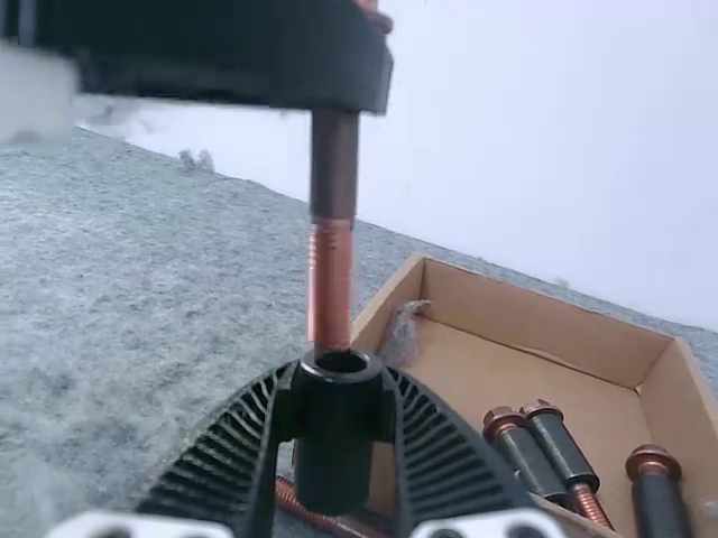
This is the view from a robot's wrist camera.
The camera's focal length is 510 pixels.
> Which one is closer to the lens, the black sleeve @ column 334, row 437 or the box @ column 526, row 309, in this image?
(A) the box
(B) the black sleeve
(B) the black sleeve
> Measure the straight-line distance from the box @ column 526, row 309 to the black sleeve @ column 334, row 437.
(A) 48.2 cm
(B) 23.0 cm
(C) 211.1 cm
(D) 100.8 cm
(B) 23.0 cm
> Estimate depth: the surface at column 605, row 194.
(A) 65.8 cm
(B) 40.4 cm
(B) 40.4 cm
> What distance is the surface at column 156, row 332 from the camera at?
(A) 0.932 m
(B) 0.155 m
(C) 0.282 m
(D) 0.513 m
(C) 0.282 m
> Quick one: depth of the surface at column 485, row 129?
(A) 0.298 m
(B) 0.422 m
(B) 0.422 m
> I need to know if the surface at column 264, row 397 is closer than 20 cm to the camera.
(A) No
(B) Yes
(B) Yes
